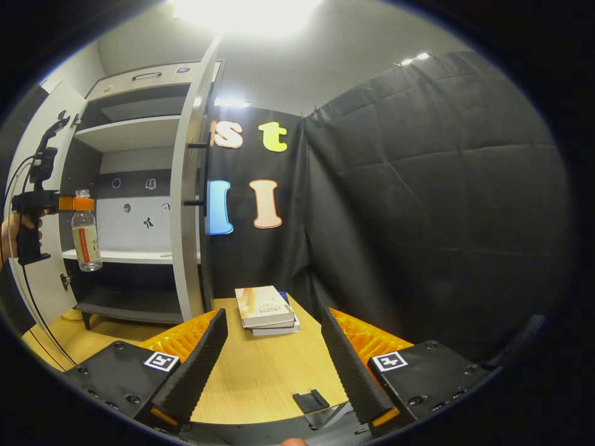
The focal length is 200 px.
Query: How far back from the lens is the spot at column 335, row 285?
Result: 96.3 centimetres
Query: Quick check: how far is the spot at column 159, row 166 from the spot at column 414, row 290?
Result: 114.6 centimetres
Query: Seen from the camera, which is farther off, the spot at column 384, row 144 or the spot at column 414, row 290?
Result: the spot at column 384, row 144
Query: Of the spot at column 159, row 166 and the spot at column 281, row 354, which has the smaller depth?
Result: the spot at column 281, row 354
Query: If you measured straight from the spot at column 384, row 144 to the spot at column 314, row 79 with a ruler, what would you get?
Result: 108.1 centimetres
